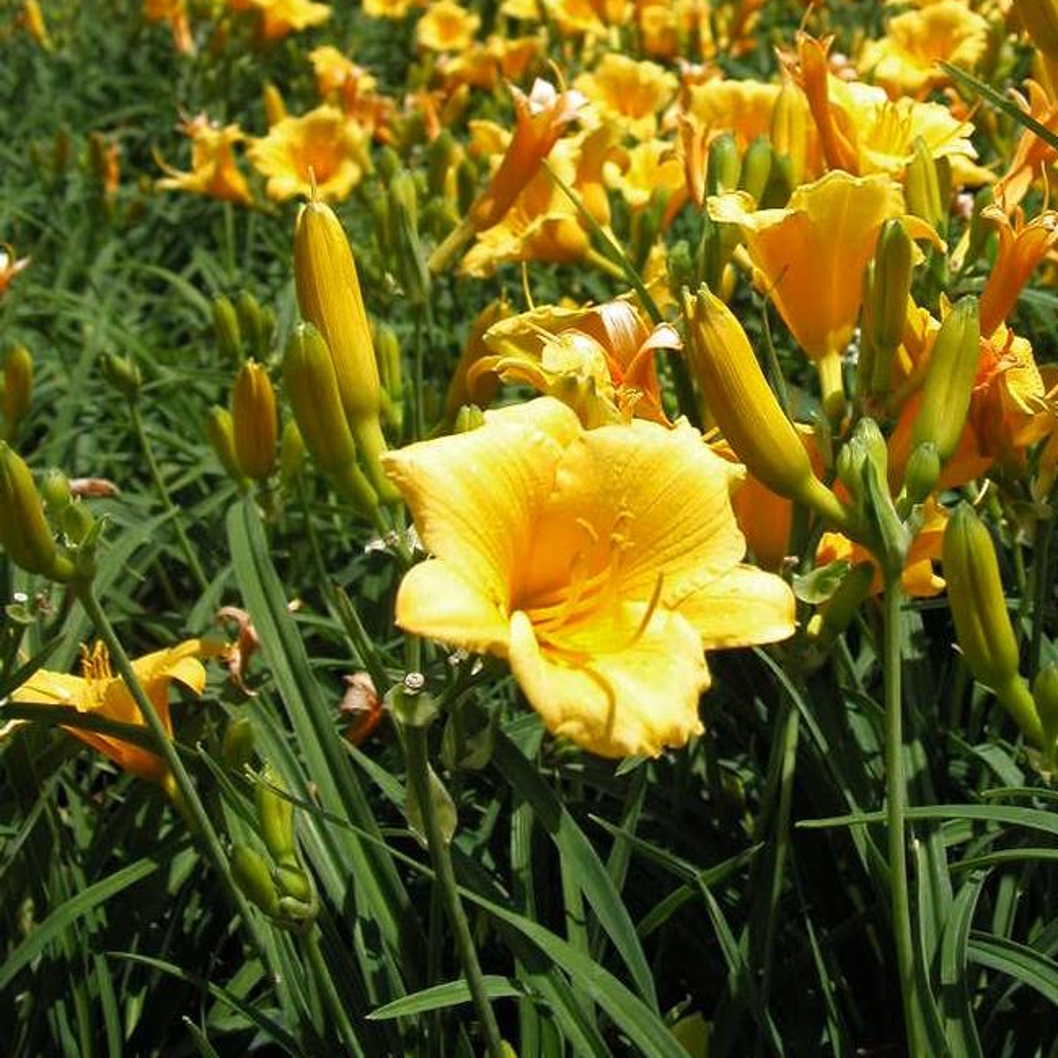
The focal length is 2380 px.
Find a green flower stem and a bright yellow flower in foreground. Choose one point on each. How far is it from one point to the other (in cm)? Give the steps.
Green flower stem: pixel (175, 768), depth ≈ 50.7 cm
Bright yellow flower in foreground: pixel (586, 568), depth ≈ 46.6 cm
Difference across the image ≈ 10.2 cm
Depth difference = 50.7 - 46.6 = 4.1 cm
Distance = sqrt(difference across the image^2 + depth difference^2) = sqrt(10.2^2 + 4.1^2) = 11.0 cm
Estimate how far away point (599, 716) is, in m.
0.424
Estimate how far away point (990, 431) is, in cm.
54.7
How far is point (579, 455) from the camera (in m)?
0.457
